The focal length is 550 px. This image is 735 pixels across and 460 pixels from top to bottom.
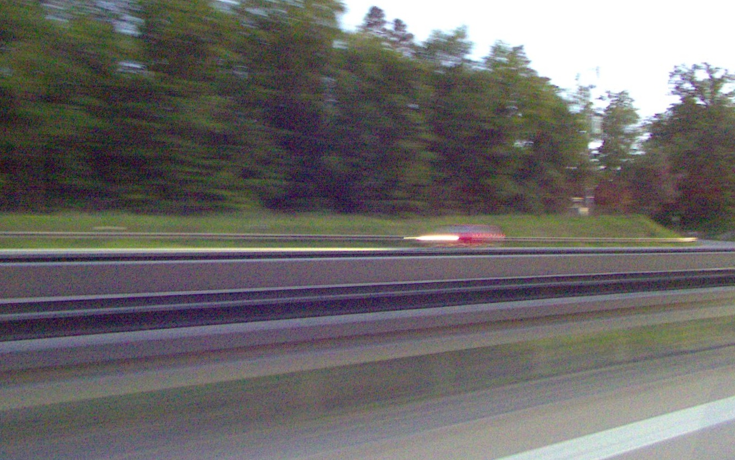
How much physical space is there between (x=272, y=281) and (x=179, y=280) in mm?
646

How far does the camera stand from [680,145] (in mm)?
81174

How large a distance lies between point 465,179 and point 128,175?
2865 cm

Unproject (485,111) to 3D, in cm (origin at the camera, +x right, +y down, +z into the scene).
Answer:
(1017, -993, 4820)

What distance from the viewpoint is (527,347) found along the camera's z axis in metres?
7.13

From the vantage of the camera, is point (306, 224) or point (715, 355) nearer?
point (715, 355)

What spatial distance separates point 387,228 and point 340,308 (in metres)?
32.7

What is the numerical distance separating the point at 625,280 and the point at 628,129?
5670 cm

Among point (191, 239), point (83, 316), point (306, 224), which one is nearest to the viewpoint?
point (83, 316)

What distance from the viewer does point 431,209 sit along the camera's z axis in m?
49.6

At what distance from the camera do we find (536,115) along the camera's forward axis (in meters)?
51.1

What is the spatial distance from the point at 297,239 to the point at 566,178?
34.2 meters

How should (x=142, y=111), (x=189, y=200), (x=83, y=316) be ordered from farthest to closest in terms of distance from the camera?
(x=142, y=111), (x=189, y=200), (x=83, y=316)

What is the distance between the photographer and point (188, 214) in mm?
38783

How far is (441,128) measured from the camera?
4923 centimetres

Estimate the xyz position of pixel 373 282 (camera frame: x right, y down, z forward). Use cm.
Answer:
(4, 40, 430)

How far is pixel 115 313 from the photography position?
4.65 meters

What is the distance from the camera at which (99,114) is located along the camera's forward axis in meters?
36.6

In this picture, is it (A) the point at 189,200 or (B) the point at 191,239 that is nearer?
(B) the point at 191,239

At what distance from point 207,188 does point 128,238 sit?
1119 centimetres

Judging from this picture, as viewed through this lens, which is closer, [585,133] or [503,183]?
[503,183]

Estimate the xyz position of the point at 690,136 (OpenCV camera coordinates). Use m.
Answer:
(47.21, -13.14, 83.27)

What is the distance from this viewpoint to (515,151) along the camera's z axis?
51.5m
